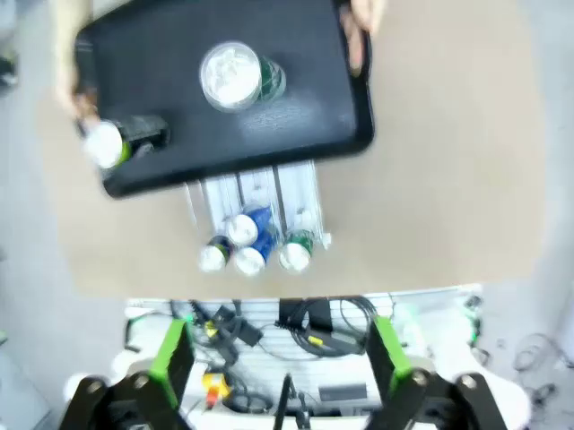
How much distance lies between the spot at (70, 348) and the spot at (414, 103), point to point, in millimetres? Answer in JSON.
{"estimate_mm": 3051}
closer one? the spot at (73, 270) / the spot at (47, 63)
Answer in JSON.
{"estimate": "spot at (73, 270)"}
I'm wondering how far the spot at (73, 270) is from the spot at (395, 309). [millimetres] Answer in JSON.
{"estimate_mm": 907}
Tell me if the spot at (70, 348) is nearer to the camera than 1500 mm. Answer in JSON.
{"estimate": false}
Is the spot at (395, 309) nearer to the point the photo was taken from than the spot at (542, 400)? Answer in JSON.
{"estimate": true}
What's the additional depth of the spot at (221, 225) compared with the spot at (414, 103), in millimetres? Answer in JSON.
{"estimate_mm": 126}
